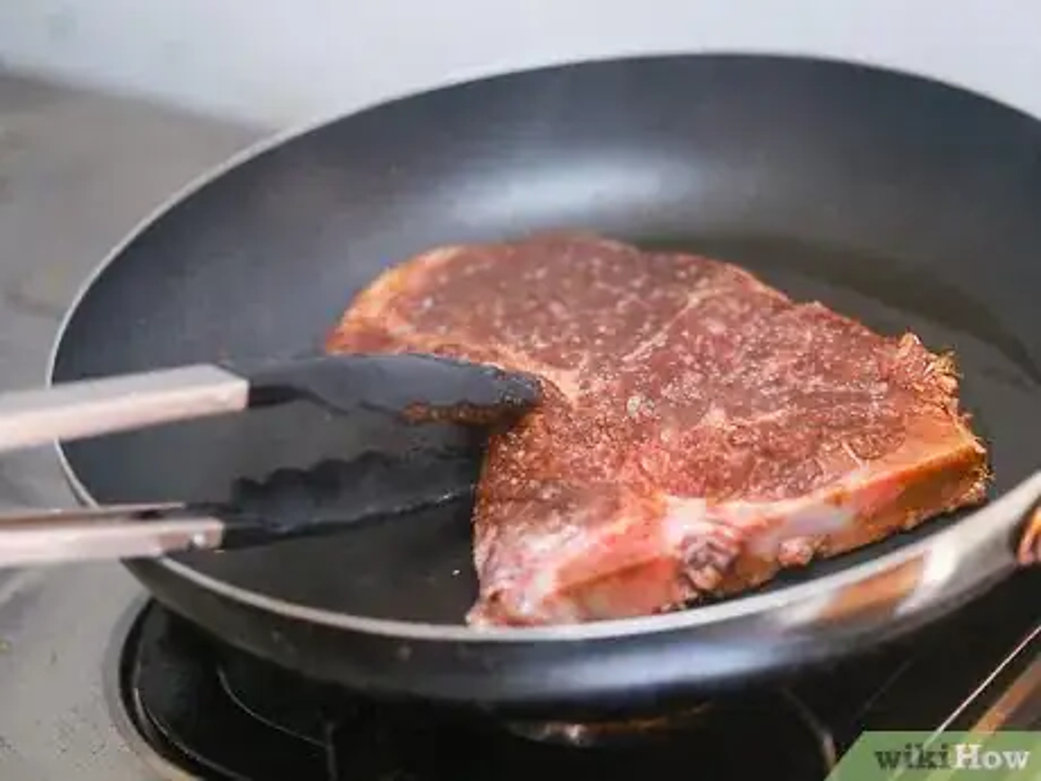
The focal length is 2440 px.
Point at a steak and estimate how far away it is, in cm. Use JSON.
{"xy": [670, 424], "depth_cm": 63.8}
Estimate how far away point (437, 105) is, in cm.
76.6
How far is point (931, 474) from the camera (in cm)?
61.1
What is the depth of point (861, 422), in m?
0.628
